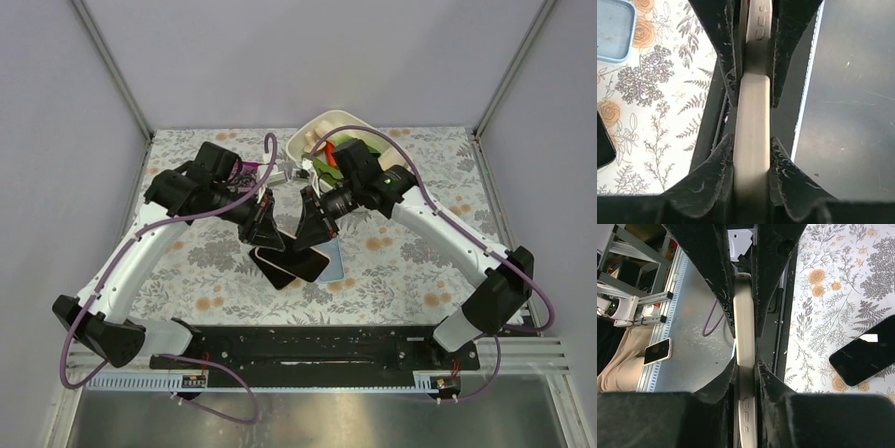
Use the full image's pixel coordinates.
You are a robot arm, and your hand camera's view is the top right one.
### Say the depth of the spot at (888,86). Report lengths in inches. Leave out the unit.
25

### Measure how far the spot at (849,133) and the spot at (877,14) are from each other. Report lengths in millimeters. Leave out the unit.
241

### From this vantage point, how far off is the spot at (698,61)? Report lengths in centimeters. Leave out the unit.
45

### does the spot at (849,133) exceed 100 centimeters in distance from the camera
No

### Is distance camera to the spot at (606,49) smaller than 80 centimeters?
Yes

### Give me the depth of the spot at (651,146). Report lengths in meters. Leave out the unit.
0.41

